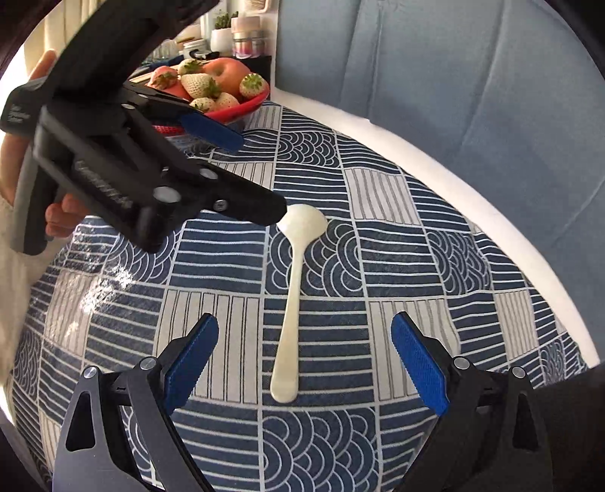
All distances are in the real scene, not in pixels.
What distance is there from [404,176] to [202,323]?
0.820 ft

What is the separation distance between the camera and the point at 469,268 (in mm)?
184

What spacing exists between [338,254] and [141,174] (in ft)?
0.48

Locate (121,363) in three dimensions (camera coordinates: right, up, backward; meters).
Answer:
(-0.128, -0.079, -0.114)

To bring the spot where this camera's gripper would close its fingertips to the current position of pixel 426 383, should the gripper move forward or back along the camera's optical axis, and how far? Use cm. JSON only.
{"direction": "back", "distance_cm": 6.0}

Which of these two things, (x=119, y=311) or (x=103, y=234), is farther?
(x=103, y=234)

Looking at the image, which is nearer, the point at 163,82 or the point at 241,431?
the point at 241,431

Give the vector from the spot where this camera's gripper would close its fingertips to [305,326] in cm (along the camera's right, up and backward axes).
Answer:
(0.2, -1.2, -1.8)

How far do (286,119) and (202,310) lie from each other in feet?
0.91

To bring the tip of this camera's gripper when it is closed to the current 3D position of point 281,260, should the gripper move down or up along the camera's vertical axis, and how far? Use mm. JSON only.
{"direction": "up", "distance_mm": 30}

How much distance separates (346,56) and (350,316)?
36.4 cm

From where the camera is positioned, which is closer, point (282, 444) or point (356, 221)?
point (282, 444)

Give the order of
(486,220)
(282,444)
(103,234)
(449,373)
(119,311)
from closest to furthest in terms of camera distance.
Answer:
1. (449,373)
2. (282,444)
3. (119,311)
4. (103,234)
5. (486,220)

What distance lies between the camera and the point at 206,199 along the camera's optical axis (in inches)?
3.03

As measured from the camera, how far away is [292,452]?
10.1 cm

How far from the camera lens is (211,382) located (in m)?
0.12

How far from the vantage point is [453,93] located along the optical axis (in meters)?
0.19

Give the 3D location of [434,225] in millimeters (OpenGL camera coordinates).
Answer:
(136, 27, -209)

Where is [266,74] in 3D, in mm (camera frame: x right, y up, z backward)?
(-74, 373, -382)

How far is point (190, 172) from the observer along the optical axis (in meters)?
0.07

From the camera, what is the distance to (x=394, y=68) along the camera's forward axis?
0.23 metres

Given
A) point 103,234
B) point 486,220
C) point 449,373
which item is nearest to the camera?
point 449,373

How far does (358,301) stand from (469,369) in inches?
4.01

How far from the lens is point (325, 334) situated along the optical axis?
0.15 meters

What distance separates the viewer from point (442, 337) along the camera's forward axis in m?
0.15

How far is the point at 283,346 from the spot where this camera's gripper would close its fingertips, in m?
0.03

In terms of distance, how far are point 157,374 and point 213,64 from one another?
30.1cm
